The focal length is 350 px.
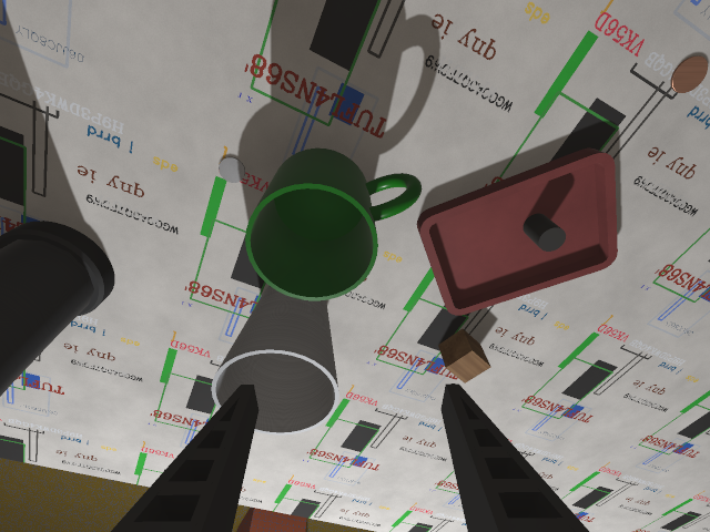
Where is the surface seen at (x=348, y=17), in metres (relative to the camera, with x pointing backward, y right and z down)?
(-0.234, -0.004, -0.164)

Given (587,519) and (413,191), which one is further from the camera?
(587,519)

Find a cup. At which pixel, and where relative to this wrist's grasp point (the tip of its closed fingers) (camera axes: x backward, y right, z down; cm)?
(281,376), offset (-19.2, -6.5, 5.2)

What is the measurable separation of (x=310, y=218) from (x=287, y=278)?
0.073 metres

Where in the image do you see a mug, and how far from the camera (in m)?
(321, 224), 0.304 m

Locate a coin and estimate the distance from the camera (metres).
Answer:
(232, 170), 0.281 metres

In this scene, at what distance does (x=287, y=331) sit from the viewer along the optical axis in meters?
0.254

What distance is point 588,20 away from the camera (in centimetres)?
23.8

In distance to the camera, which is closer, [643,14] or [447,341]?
[643,14]

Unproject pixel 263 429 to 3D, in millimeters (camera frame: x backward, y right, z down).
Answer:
(-278, -72, 128)

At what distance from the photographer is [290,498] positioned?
538 mm

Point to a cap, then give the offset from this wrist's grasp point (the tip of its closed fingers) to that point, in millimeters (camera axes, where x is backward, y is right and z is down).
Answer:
(544, 232), offset (-156, 152, -74)

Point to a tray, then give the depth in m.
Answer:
[498,239], 0.318 m

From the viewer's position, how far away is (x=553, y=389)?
42.7cm

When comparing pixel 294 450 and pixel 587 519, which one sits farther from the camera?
pixel 587 519

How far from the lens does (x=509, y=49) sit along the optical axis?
9.65 inches

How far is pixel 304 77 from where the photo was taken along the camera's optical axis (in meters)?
0.251

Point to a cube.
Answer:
[464,356]

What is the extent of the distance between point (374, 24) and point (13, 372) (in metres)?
0.332

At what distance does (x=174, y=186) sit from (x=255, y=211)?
0.125 metres

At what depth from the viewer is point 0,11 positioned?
22.7 cm

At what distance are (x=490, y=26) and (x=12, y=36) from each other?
0.317 meters

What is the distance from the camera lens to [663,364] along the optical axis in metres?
0.409
